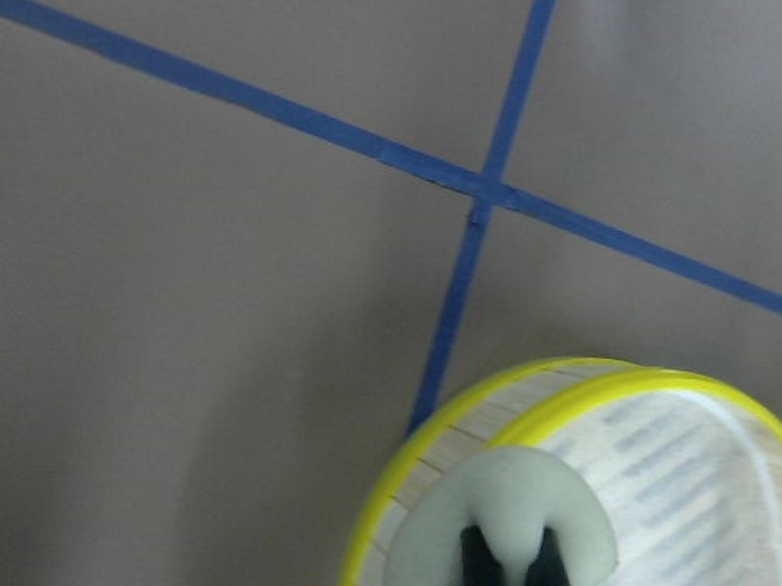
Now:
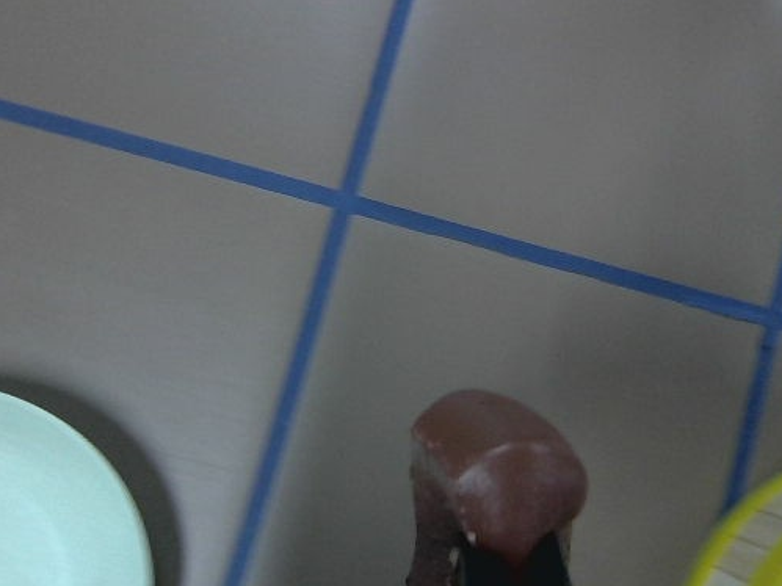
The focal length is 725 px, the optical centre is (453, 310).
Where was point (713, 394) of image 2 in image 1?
[406, 280]
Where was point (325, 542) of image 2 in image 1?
out of view
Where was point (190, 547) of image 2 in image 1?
out of view
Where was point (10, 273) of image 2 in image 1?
out of view
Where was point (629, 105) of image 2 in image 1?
out of view
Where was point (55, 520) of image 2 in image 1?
out of view
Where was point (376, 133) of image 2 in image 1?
out of view
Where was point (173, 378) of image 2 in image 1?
out of view
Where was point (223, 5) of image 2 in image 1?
out of view
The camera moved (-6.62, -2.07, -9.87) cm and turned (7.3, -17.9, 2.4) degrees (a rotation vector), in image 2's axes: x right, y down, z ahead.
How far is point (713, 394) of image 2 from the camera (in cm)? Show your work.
Same point in image 1: (406, 280)
Lens distortion: small
Without the rotation = (406, 280) rotated by (-7.3, 17.9, -2.4) degrees = (638, 371)
Disparity in x = 638 - 713 = -75 px
Pixels from centre = 638 - 453 = 185 px
Depth = (focal length * move right - pixels from centre * move ahead) / disparity = (725 * (-6.62) - 185 * (-9.87)) / (-75) = (-4799.5 - (-1825.95)) / (-75) = -2973.55 / (-75) = 39.6 cm
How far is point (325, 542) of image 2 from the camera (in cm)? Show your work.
Same point in image 1: out of view, so can't triangulate
Estimated depth ~ 36.5 cm
